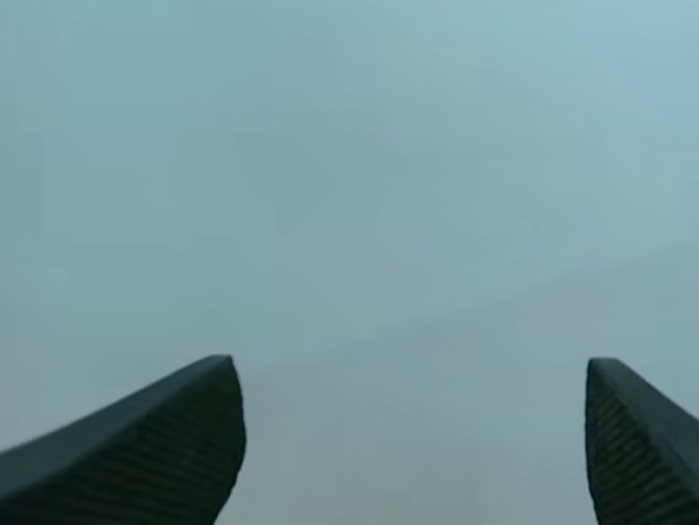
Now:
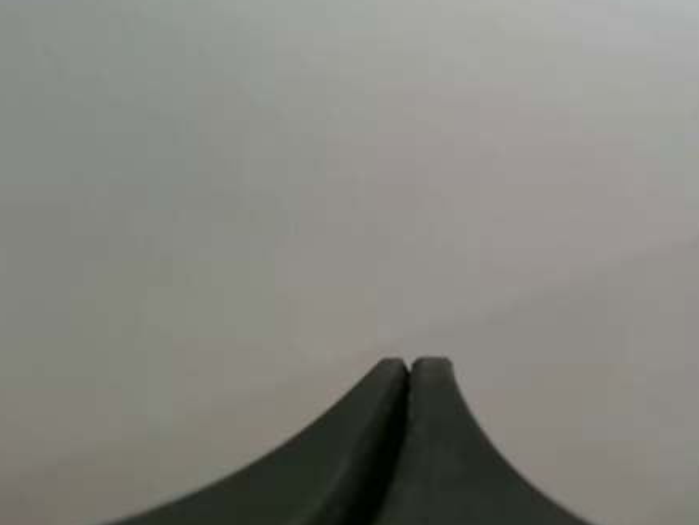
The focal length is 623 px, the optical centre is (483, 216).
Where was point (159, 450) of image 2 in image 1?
[317, 379]
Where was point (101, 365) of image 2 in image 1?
[259, 292]
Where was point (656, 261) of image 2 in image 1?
out of view
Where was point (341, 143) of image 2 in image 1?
[510, 43]
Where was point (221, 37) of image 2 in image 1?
out of view
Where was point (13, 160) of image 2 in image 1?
[164, 76]
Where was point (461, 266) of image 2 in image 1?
[650, 192]
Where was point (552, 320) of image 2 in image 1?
out of view
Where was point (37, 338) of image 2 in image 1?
[198, 262]
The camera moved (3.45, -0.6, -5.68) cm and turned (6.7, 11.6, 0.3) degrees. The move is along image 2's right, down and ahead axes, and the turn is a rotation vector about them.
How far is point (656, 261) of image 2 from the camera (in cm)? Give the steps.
Match in image 1: out of view, so can't triangulate
Depth by eye: about 40.2 cm
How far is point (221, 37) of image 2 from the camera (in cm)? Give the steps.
Match in image 1: out of view, so can't triangulate
Depth by eye: about 34.2 cm
